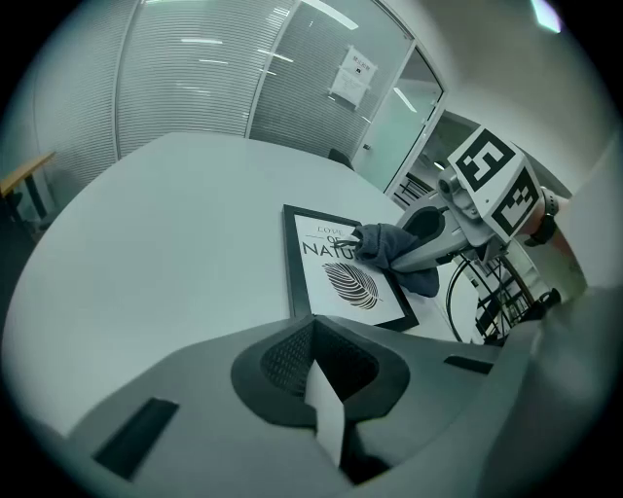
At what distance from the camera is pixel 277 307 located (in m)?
0.114

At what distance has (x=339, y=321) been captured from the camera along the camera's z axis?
9.5cm

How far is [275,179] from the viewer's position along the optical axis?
30.3cm

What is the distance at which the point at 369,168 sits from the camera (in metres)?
2.153

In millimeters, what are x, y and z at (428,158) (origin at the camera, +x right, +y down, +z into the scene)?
(2828, -2179, 2705)

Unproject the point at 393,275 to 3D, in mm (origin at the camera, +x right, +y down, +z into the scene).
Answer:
(119, 42, 198)

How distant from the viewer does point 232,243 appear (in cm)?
14.2

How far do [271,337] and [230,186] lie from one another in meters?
0.242

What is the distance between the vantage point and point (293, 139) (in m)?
1.116

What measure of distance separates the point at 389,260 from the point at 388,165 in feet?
8.383

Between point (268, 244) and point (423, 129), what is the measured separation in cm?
284.1

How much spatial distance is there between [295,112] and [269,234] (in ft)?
4.374

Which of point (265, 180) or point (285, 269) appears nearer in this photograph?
point (285, 269)

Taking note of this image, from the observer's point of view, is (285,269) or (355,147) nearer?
(285,269)

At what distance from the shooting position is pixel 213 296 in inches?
3.90

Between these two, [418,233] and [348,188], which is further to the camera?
[348,188]

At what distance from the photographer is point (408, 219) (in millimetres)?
185
